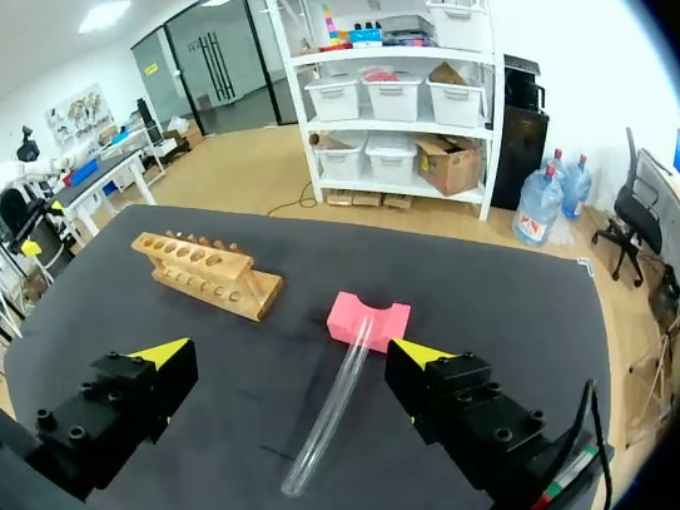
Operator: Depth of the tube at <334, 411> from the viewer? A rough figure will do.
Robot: 9 inches
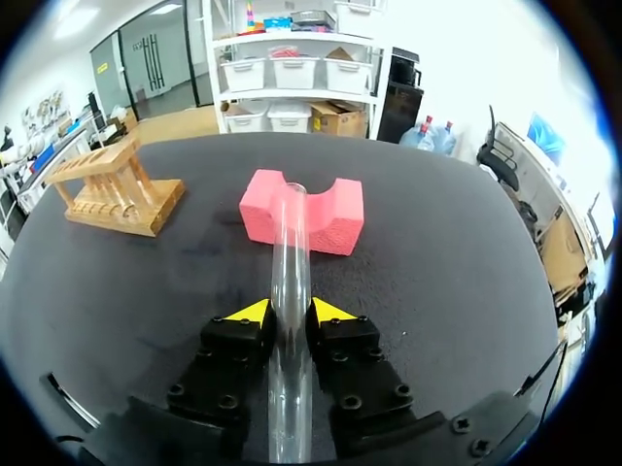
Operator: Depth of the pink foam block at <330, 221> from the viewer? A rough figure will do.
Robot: 5 inches
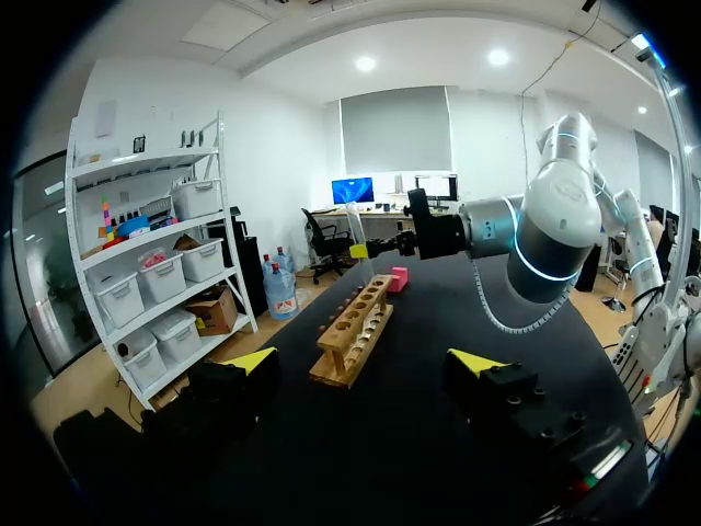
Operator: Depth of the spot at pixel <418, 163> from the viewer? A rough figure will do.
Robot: 103 inches
